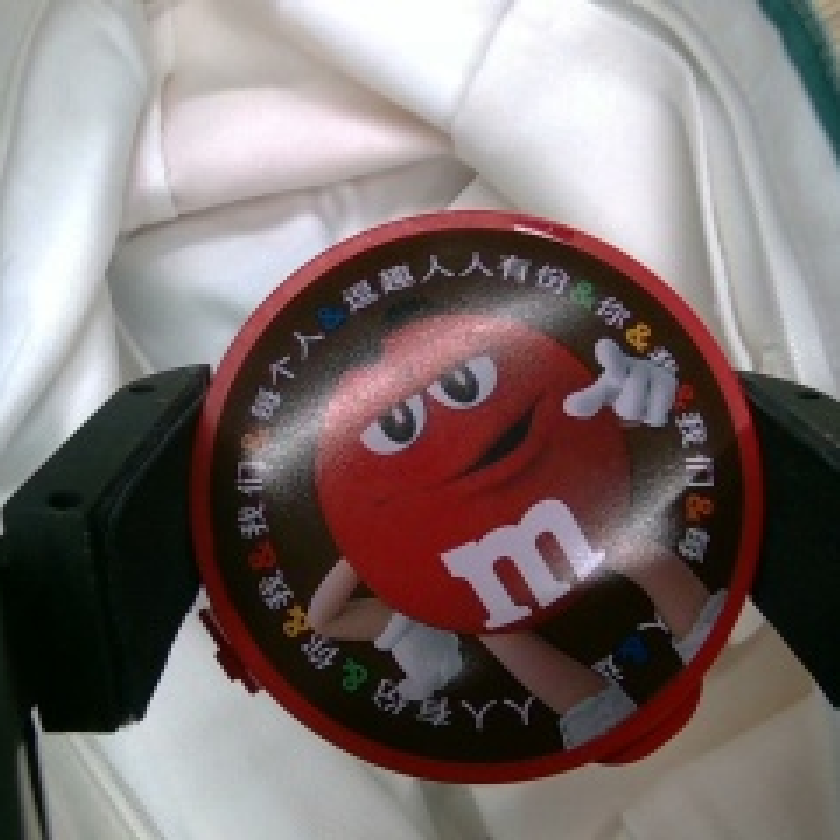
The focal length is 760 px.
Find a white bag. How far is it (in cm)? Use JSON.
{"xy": [145, 148], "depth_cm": 22.5}
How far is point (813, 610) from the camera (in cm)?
7.9
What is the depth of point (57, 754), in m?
0.18
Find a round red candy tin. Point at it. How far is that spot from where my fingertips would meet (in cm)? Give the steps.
Where the fingertips would meet: pixel (484, 433), depth ~ 11.2 cm
Round red candy tin: pixel (474, 498), depth ~ 7.9 cm
Forward = object depth - fingertip depth = 7.9 - 11.2 = -3.3 cm
Right of the fingertips ~ -0.4 cm
Down from the fingertips ~ 0.6 cm
Straight-line distance = sqrt(forward**2 + right**2 + down**2) = sqrt((-3.3)**2 + (-0.4)**2 + 0.6**2) = 3.4 cm
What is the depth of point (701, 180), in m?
0.19
